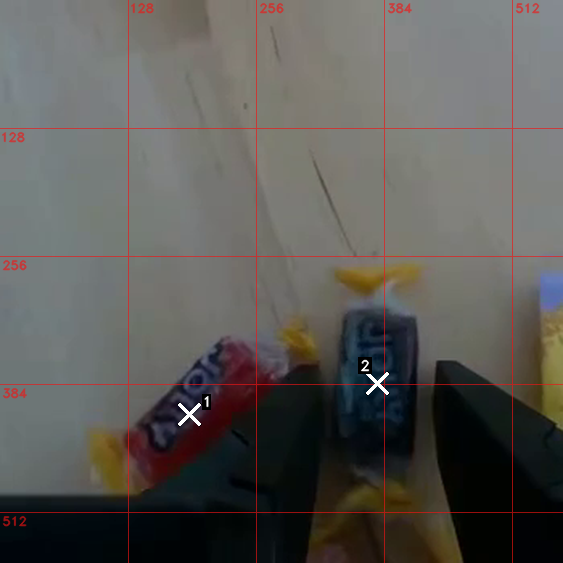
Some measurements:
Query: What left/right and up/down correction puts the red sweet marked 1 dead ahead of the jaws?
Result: 34 millimetres left, 0 millimetres down
